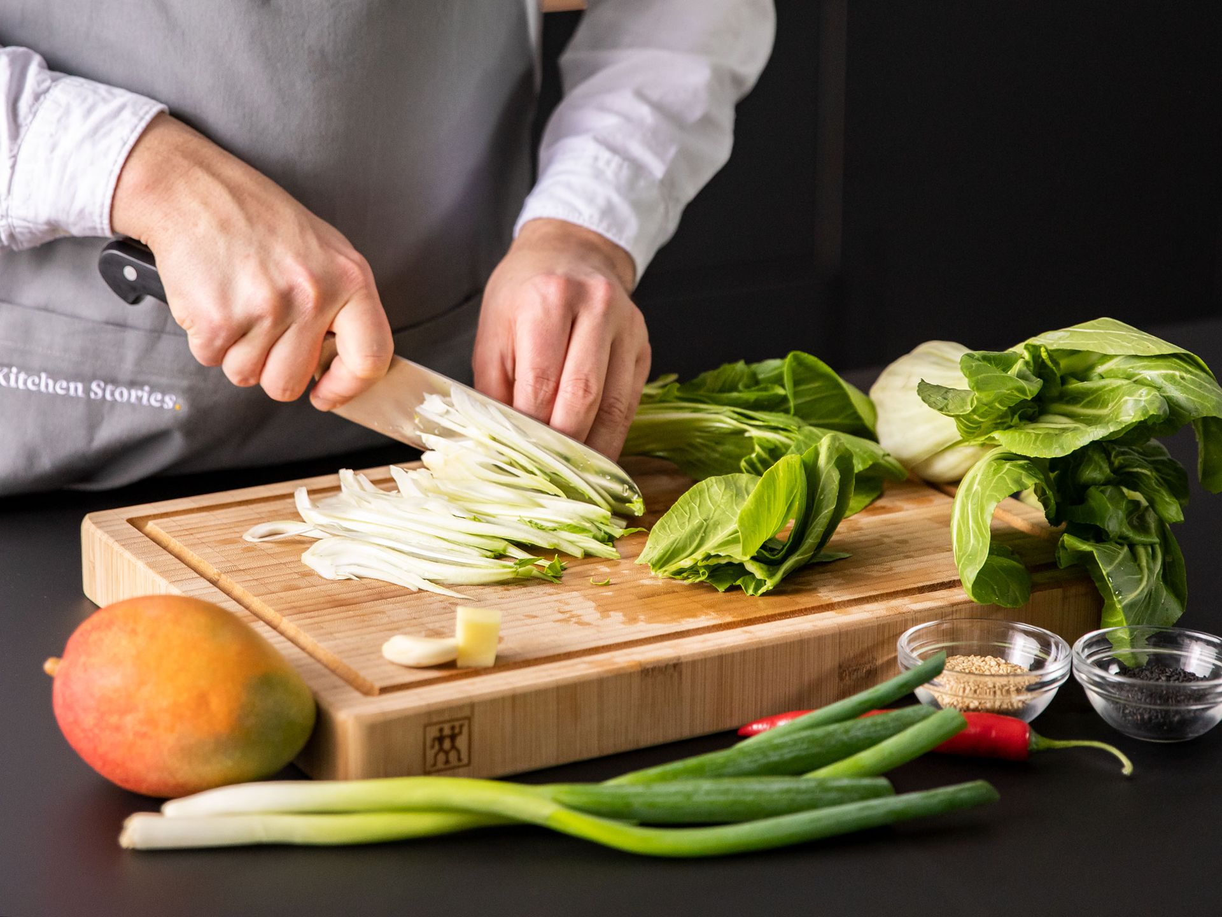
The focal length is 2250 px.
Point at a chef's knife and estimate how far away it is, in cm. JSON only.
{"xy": [387, 390], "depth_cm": 117.5}
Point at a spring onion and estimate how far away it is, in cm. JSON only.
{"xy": [505, 802], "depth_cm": 86.4}
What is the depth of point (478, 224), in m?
1.363
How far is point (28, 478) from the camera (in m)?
1.249
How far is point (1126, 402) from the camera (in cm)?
104.2
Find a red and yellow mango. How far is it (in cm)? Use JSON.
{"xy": [177, 698], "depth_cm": 87.9}
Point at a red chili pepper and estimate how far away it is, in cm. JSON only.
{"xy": [980, 736], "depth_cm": 93.5}
